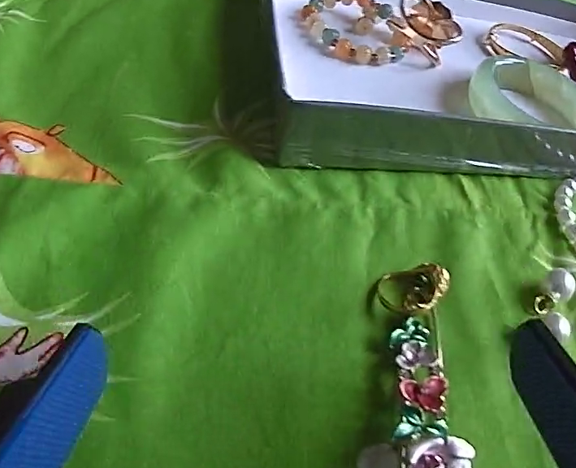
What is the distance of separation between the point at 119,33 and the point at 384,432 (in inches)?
9.28

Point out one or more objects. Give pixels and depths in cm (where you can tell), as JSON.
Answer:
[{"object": "jade bangle", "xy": [535, 82]}, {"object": "grey tray", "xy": [506, 149], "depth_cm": 19.6}, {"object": "gold bangle", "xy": [515, 36]}, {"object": "pastel bead bracelet", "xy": [348, 29]}, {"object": "flower brooch", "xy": [421, 401], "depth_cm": 13.5}, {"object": "gold ring", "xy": [412, 284]}]

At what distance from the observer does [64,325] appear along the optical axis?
14.3 centimetres

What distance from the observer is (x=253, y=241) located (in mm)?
173

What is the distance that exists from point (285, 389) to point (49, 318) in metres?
0.076

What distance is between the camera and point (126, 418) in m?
0.129

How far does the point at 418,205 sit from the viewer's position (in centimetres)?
19.3

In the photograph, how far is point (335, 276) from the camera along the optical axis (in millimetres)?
168

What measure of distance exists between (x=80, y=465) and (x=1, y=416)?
0.055 meters

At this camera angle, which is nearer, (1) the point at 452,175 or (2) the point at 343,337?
(2) the point at 343,337

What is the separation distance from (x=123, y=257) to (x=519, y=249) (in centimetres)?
14.8

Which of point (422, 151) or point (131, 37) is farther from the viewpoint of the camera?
point (131, 37)

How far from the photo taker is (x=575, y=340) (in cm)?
15.9

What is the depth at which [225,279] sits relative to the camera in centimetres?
16.2

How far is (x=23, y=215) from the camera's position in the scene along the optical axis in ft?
0.537

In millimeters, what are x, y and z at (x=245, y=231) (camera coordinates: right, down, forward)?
(-15, -1, 175)

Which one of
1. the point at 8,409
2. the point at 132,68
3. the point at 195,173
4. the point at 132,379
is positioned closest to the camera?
the point at 8,409

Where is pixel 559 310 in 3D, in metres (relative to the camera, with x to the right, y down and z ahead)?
(0.101, 0.031, 0.167)
